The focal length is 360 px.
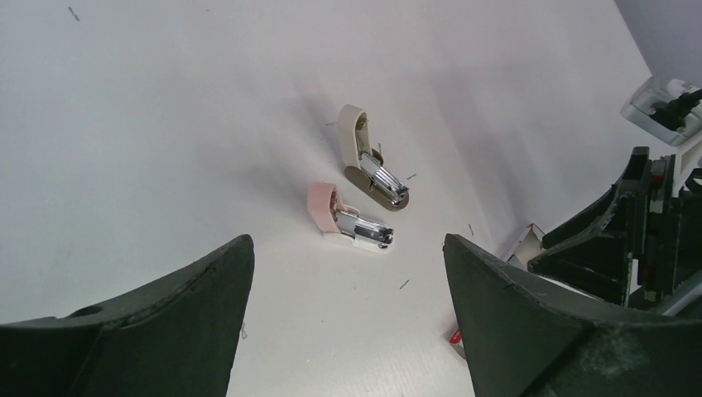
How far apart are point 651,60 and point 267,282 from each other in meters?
0.727

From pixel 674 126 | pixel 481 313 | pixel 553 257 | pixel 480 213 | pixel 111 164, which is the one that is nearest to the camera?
pixel 481 313

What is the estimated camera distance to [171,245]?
25.5 cm

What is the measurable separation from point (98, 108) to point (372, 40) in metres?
0.257

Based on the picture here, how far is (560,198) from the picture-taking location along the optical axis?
0.417 m

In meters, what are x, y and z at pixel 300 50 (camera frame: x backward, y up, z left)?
(-0.338, 0.143, 0.050)

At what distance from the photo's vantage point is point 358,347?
0.286 metres

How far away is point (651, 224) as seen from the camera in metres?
0.243

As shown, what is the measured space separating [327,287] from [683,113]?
10.51 inches

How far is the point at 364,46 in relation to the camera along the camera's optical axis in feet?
1.207

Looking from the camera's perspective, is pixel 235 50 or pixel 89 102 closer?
pixel 89 102

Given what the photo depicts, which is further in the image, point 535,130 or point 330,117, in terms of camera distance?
point 535,130

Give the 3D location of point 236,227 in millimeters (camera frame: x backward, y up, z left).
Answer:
(-275, -20, 91)

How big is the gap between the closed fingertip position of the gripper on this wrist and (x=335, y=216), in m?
0.127

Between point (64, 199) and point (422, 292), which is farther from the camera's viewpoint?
point (422, 292)

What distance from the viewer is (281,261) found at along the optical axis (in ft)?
0.921

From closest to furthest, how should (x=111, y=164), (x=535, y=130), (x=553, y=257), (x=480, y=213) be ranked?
1. (x=111, y=164)
2. (x=553, y=257)
3. (x=480, y=213)
4. (x=535, y=130)

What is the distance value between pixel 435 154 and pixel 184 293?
12.32 inches

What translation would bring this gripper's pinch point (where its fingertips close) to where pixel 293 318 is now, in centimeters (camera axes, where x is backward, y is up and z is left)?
(-12.4, -7.3, 4.4)

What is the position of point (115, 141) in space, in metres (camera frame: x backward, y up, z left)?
(-0.259, 0.044, 0.175)

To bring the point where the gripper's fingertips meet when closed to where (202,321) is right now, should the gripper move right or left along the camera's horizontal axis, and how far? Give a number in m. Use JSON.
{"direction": "left", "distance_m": 0.039}

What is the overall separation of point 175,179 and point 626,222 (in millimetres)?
330

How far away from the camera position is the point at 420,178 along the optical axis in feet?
1.153

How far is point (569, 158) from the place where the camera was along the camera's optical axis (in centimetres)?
44.2

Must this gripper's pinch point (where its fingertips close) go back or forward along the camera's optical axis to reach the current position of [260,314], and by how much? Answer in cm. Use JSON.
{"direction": "forward", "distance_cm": 11.6}

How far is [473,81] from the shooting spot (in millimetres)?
414

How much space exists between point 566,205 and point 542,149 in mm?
72
